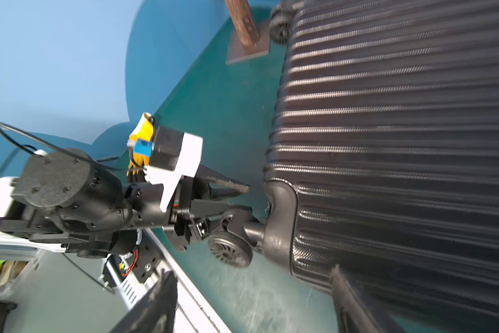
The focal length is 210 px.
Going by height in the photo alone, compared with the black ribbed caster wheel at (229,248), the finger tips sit lower.
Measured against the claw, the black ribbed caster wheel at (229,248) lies left.
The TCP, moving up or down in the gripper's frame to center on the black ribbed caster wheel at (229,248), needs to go 8.4 cm down.
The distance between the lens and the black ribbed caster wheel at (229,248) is 22.8 cm.
